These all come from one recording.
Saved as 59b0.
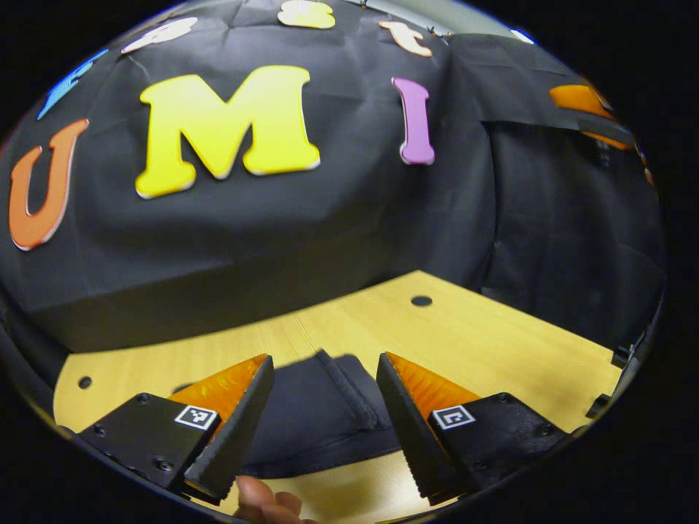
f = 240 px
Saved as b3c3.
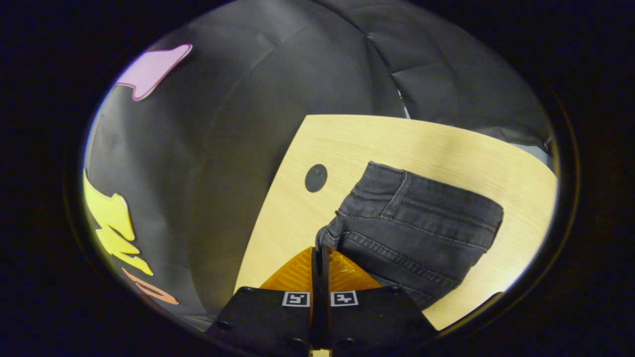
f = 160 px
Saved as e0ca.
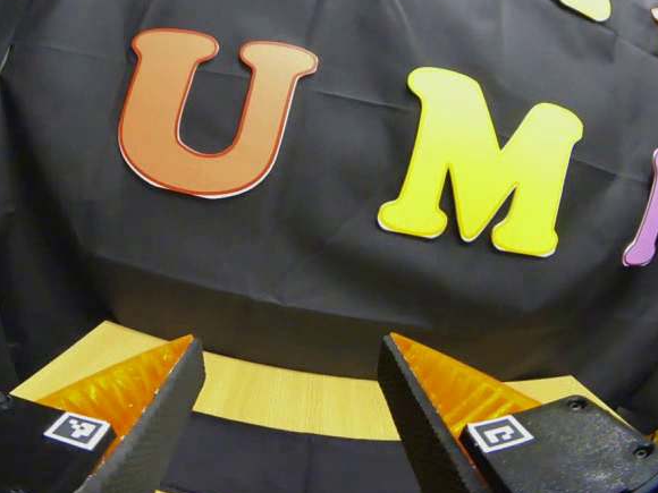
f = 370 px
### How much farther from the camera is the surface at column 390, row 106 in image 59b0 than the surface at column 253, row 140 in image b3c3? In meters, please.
0.177 metres

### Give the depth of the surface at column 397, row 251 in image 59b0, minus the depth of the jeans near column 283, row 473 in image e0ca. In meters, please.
0.246 metres

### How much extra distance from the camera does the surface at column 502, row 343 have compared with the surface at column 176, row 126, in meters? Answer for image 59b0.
0.100 metres

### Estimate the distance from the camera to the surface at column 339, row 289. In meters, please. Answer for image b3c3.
0.073 metres

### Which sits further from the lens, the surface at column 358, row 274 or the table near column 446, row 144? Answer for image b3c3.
the table near column 446, row 144

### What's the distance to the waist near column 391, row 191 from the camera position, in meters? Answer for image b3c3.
0.163 metres

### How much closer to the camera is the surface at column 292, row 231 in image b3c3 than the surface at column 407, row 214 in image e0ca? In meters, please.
0.355 metres

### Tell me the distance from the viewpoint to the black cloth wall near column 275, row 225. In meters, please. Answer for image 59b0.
0.475 metres

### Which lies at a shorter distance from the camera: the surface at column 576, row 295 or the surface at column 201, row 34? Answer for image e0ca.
the surface at column 201, row 34

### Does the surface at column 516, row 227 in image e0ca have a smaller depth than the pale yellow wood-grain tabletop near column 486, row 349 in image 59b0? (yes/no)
no

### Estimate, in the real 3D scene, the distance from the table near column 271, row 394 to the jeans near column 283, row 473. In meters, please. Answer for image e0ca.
0.245 metres

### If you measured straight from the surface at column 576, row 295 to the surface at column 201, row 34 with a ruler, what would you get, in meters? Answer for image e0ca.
1.057 metres

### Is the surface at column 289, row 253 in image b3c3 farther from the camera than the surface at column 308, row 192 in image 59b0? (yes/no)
no

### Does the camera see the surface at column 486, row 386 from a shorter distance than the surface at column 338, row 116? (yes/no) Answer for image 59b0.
yes

